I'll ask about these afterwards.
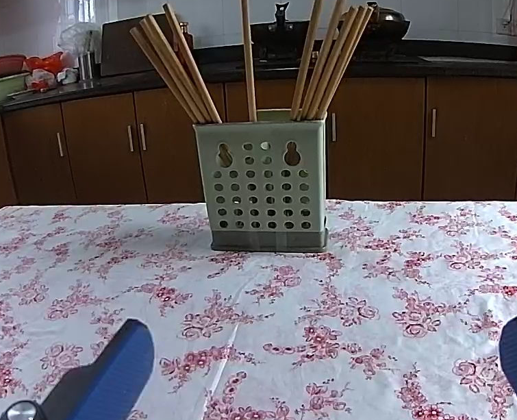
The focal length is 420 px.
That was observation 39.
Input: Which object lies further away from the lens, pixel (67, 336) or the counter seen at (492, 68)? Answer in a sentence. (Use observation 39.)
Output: As for pixel (67, 336) and the counter seen at (492, 68), the farther away is the counter seen at (492, 68).
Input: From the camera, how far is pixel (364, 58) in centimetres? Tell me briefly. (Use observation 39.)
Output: Pixel (364, 58) appears at a camera distance of 156 cm.
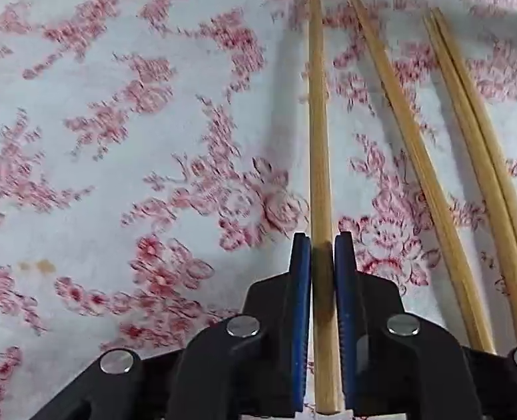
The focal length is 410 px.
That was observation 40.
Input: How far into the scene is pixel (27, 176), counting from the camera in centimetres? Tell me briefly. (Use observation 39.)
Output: The camera is separated from pixel (27, 176) by 183 cm.
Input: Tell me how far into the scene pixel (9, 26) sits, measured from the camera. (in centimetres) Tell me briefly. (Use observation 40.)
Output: Pixel (9, 26) lies at roughly 22 cm from the camera.
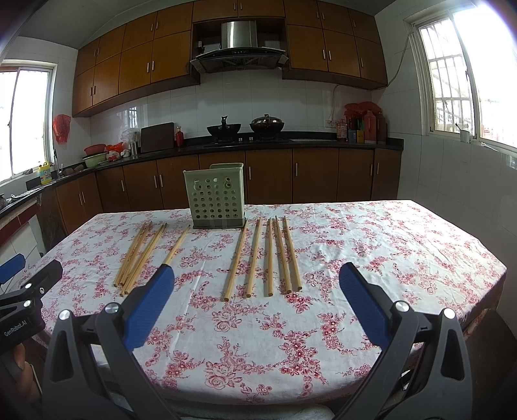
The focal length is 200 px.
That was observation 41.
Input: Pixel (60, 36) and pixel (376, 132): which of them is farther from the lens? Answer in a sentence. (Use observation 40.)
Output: Between pixel (60, 36) and pixel (376, 132), the object deeper in the scene is pixel (60, 36).
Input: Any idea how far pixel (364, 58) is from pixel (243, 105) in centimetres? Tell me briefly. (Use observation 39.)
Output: The Euclidean distance from pixel (364, 58) to pixel (243, 105) measures 51 cm.
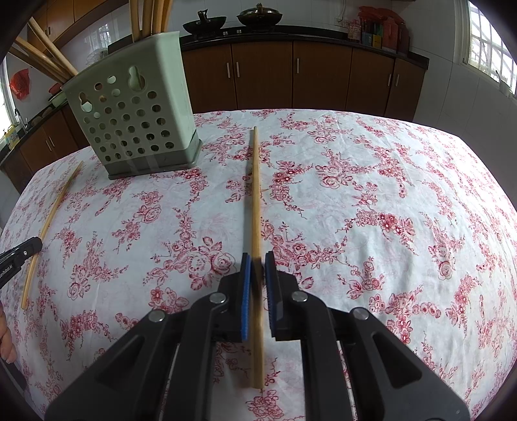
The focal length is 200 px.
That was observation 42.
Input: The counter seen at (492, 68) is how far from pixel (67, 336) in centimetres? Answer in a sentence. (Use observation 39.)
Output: Pixel (67, 336) and the counter seen at (492, 68) sit about 161 cm from each other.
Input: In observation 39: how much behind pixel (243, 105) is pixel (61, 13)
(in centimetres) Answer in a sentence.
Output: The depth of pixel (61, 13) exceeds that of pixel (243, 105) by 52 cm.
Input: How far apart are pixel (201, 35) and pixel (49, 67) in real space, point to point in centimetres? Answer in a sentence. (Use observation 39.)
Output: The direct distance between pixel (201, 35) and pixel (49, 67) works out to 90 cm.
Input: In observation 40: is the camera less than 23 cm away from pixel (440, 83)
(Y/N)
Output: Y.
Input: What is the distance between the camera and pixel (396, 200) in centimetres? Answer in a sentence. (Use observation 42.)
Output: Relative to the camera, pixel (396, 200) sits at a depth of 16 cm.
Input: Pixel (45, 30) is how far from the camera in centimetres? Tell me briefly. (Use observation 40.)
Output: In camera coordinates, pixel (45, 30) has a depth of 22 cm.
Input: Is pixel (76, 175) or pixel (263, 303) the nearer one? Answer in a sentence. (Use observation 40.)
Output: For pixel (76, 175) versus pixel (263, 303), closer to the camera is pixel (263, 303).
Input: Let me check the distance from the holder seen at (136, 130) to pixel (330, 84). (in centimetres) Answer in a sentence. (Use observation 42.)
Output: In the real scene, the holder seen at (136, 130) and pixel (330, 84) are separated by 137 cm, point to point.
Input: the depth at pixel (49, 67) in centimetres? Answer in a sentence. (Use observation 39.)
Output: Seen from the camera, pixel (49, 67) lies at a depth of 209 cm.
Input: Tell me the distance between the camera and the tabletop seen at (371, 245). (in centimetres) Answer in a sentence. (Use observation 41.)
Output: Along the camera's viewing axis, the tabletop seen at (371, 245) is 36 cm out.
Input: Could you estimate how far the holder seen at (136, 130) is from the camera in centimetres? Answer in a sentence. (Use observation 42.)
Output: In camera coordinates, the holder seen at (136, 130) has a depth of 16 cm.
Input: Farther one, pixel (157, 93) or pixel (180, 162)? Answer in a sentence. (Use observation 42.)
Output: Depth comparison of pixel (157, 93) and pixel (180, 162): the farther is pixel (180, 162).
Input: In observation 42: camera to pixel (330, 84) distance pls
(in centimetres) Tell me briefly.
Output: Pixel (330, 84) lies at roughly 110 cm from the camera.
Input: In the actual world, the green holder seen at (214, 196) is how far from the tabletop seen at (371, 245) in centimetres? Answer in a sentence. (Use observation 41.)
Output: The estimated distance from the tabletop seen at (371, 245) to the green holder seen at (214, 196) is 36 cm.
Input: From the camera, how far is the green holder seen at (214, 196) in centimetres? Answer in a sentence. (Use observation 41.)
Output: The green holder seen at (214, 196) sits 44 cm from the camera.
